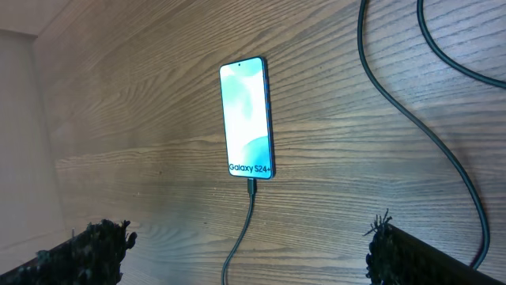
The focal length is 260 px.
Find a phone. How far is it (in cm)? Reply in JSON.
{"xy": [243, 74], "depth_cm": 34.4}
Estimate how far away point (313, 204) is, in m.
0.317
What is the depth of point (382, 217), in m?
0.272
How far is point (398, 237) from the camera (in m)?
0.080
